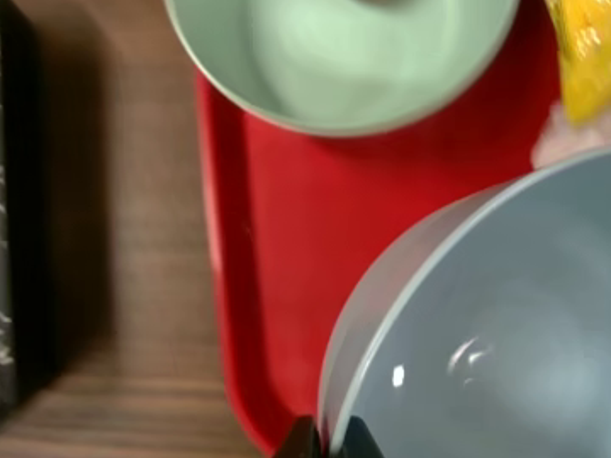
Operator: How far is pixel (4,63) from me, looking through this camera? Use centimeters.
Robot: Somewhere near 20.3 centimeters.
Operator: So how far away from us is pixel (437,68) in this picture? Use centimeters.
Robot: That's 21.8 centimeters.
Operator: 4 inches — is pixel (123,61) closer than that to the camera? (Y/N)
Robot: N
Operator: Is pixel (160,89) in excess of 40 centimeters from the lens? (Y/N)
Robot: N
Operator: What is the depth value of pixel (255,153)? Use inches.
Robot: I'd estimate 9.1 inches.
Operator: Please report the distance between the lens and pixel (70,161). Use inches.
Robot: Estimated at 9.4 inches.
